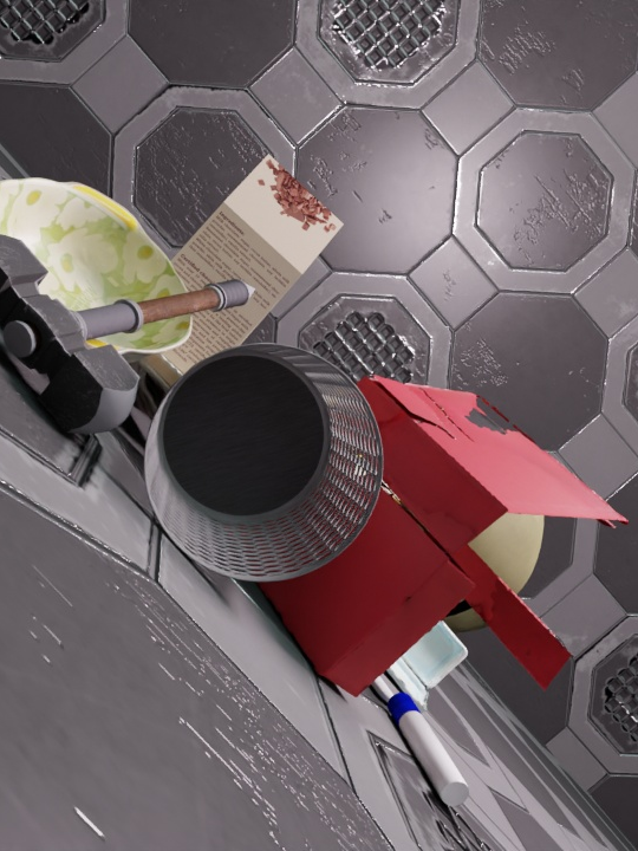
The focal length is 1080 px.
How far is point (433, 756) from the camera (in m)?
0.889
